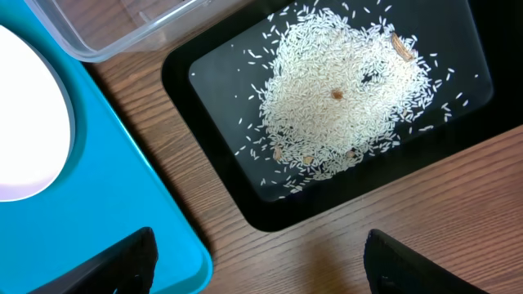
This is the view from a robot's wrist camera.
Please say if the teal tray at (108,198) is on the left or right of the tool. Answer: The answer is left.
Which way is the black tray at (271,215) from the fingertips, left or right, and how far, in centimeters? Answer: Approximately 1.2 cm right.
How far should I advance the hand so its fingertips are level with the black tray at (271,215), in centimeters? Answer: About 15.7 cm along the axis.
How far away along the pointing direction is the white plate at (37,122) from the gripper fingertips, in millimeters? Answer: Approximately 179 mm.
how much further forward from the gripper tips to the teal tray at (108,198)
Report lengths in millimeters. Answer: 174 mm from the fingertips.
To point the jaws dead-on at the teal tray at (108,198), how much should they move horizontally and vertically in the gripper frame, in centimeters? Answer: The gripper should go 17.2 cm left and 10.7 cm down.
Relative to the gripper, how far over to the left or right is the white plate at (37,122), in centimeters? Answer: Estimate: 22.7 cm left.
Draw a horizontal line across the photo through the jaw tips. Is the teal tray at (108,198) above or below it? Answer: The teal tray at (108,198) appears above the jaw tips in the photo.
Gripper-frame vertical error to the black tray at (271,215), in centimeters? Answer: It's 11.5 cm down in the gripper's frame.
